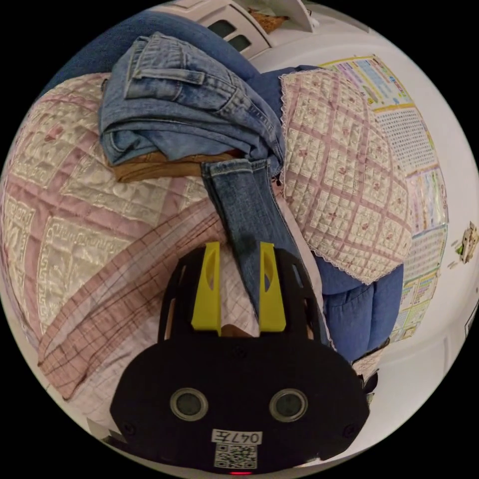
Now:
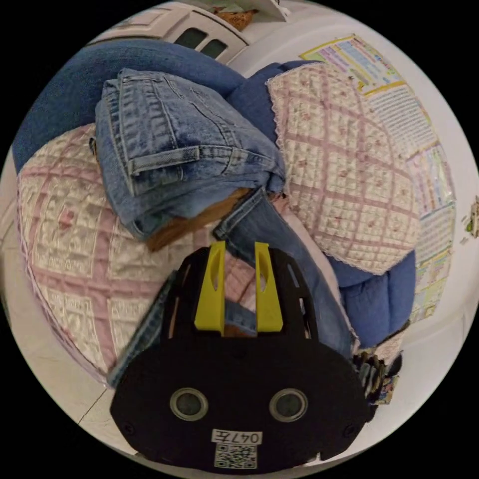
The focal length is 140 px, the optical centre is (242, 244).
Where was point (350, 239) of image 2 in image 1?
[341, 239]
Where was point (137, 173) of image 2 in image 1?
[139, 77]
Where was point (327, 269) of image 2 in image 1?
[314, 271]
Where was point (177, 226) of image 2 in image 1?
[155, 162]
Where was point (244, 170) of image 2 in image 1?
[244, 120]
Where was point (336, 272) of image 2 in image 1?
[321, 276]
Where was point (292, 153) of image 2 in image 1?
[293, 141]
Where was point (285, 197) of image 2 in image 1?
[280, 185]
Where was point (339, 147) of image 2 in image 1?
[340, 145]
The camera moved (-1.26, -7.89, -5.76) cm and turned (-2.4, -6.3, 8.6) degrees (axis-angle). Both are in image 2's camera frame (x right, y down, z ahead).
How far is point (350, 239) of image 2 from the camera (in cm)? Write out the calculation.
Match in image 1: (341, 239)
Lens distortion: too large to triangulate
Estimated depth ≈ 49.0 cm
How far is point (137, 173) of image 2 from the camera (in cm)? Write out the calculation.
Match in image 1: (139, 77)
Lens distortion: too large to triangulate
Estimated depth ≈ 11.1 cm
